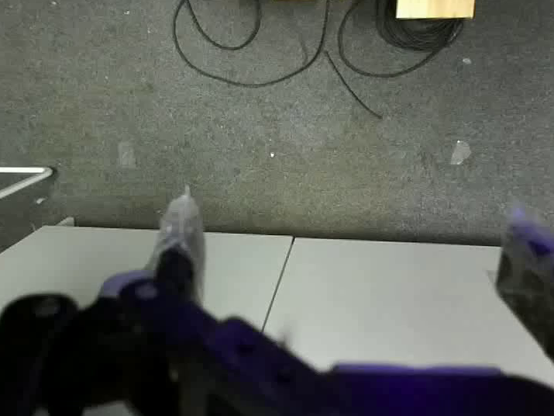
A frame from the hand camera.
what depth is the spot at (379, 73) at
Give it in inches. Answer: 48.8 inches
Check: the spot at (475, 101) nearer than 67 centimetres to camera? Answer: no
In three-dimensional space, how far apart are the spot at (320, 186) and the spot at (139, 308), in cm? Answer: 122.3 centimetres
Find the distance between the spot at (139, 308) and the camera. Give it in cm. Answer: 11.1 centimetres
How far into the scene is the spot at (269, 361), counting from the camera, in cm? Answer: 9.0 centimetres
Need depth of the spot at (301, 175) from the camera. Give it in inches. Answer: 52.2 inches
